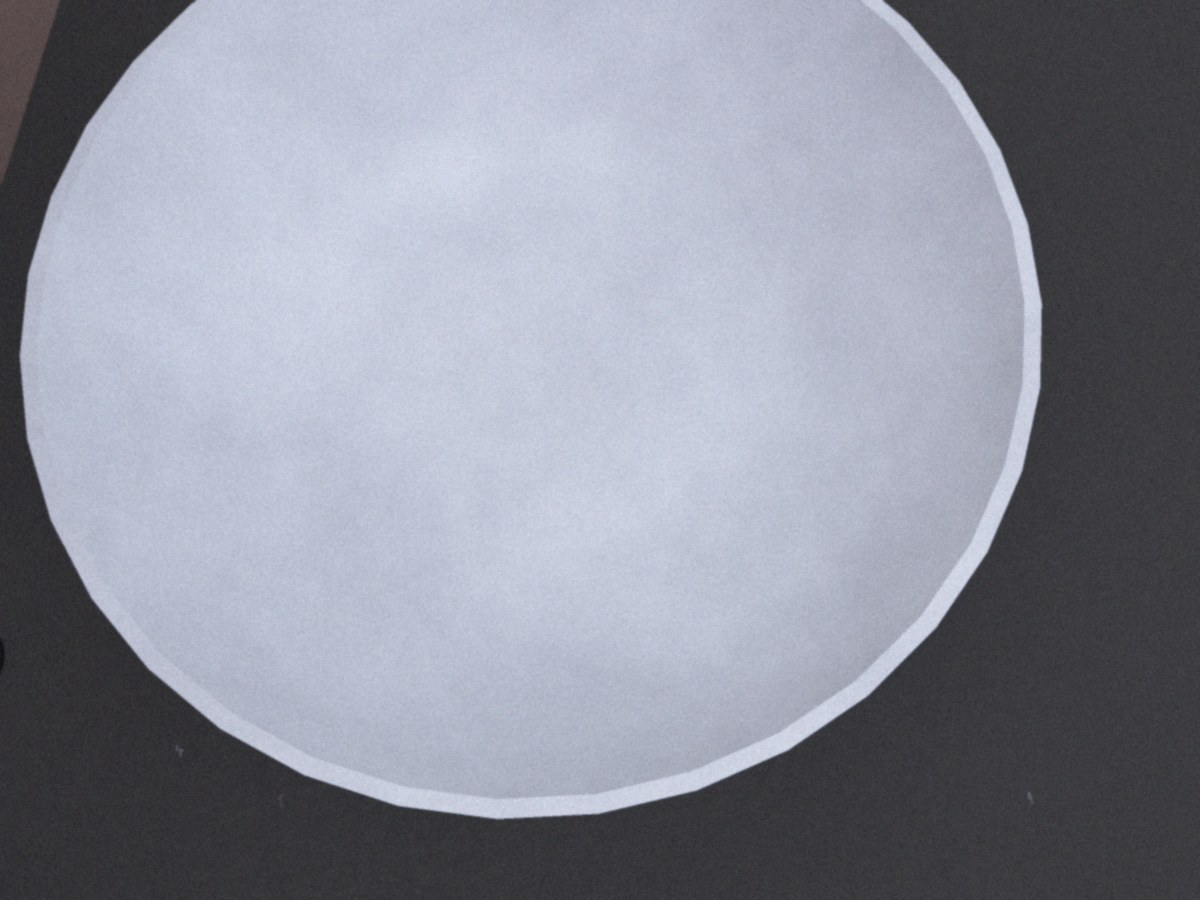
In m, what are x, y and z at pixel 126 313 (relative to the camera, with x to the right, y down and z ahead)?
(-0.094, -0.027, 0.243)

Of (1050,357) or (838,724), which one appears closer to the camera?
(838,724)

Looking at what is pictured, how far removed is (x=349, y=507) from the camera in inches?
10.06

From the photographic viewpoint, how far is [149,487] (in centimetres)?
23.3

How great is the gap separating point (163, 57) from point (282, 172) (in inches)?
1.32

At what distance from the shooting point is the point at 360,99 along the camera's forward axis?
27.0cm

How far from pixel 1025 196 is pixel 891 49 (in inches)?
2.29

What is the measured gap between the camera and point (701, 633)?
23.6cm

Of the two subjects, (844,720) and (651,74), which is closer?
(844,720)

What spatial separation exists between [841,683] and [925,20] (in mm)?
173

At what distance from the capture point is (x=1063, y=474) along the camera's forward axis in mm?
261

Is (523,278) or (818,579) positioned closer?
(818,579)

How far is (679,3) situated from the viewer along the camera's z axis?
0.264 metres

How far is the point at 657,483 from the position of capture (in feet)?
0.844

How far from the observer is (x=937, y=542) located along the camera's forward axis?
218 mm

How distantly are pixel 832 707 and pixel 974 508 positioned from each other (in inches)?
1.73

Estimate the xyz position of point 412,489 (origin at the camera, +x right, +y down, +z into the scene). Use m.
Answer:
(-0.039, 0.008, 0.258)
